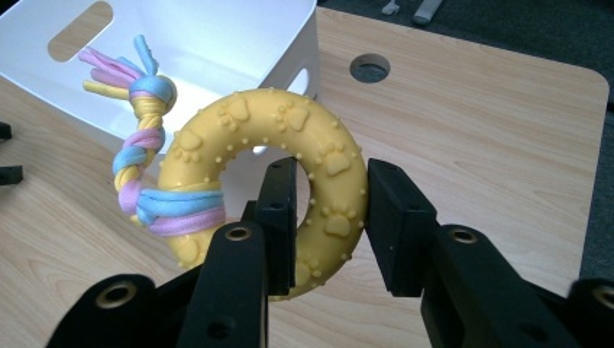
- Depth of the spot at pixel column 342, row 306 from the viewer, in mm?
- about 275 mm
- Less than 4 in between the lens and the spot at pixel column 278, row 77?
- nope
